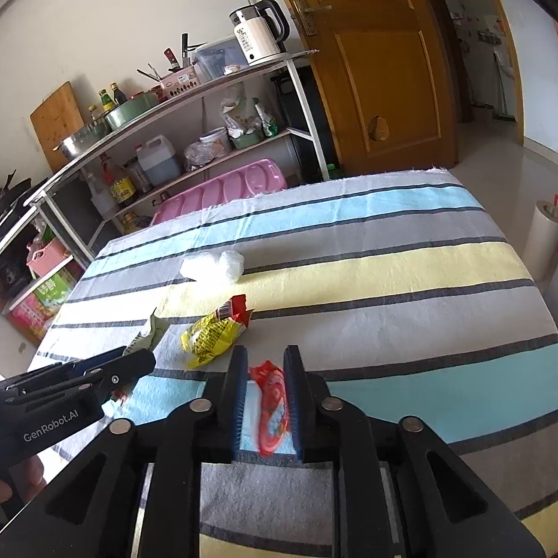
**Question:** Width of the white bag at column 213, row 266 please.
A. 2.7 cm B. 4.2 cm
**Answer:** A

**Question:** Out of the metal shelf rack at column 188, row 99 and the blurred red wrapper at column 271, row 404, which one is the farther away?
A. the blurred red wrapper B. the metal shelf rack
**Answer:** B

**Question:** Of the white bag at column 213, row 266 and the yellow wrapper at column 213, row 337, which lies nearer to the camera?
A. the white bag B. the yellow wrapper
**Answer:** B

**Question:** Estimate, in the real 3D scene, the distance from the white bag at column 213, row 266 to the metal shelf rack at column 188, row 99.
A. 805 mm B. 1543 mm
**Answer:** A

